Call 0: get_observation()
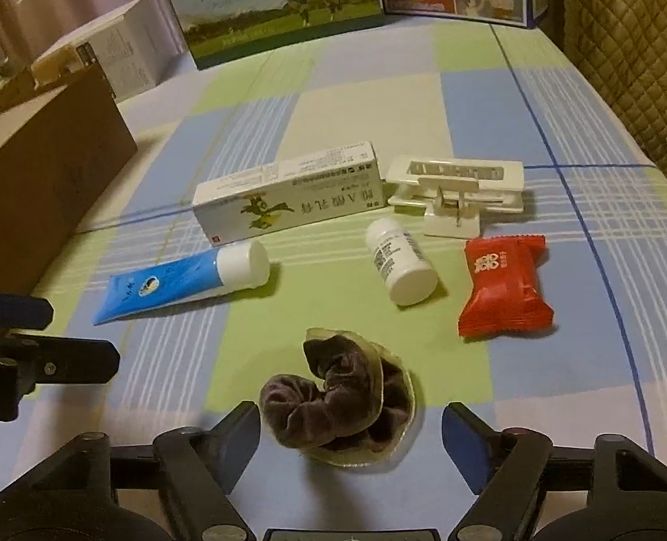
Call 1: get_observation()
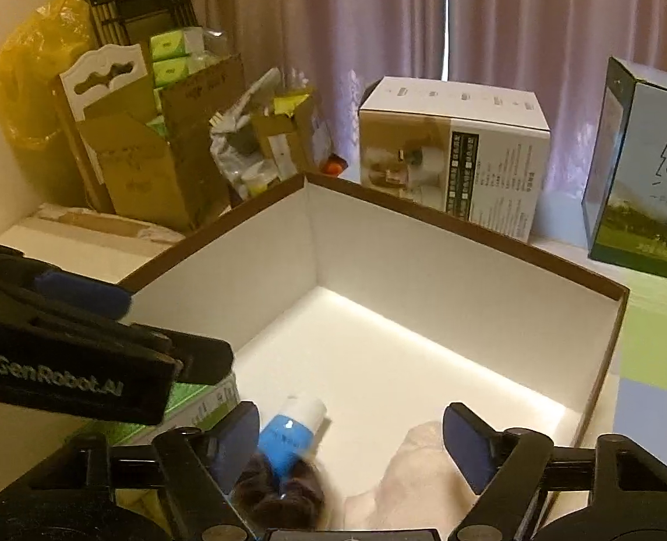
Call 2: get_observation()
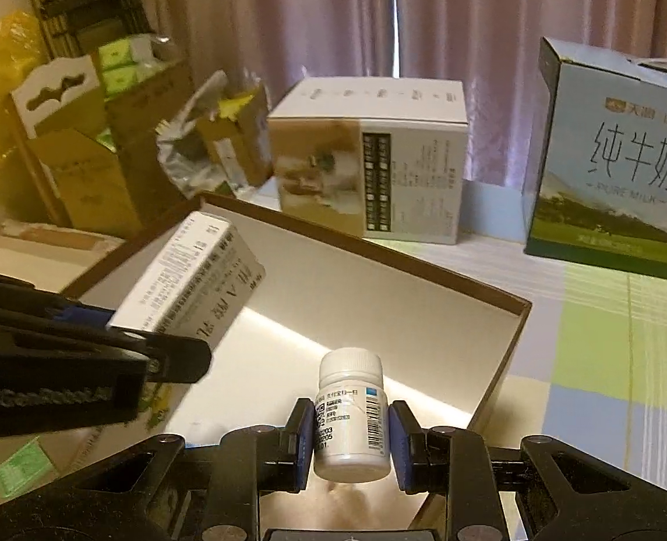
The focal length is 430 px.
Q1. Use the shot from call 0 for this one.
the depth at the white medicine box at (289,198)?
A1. ~27.3 centimetres

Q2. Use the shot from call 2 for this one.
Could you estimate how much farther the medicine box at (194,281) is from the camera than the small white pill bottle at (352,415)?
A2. ~4.3 centimetres

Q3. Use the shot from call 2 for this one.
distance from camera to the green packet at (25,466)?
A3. ~19.1 centimetres

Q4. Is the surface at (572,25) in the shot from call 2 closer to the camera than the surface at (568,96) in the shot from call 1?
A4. Yes

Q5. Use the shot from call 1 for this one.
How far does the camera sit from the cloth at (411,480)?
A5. ~18.8 centimetres

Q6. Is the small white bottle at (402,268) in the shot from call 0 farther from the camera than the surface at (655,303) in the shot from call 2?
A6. No

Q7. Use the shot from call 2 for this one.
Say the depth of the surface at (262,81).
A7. ~139.6 centimetres

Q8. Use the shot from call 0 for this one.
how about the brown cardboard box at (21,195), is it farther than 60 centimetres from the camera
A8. No

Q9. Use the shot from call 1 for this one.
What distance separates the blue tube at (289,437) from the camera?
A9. ~24.2 centimetres

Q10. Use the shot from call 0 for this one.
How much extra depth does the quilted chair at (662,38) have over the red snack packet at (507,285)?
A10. ~27.2 centimetres

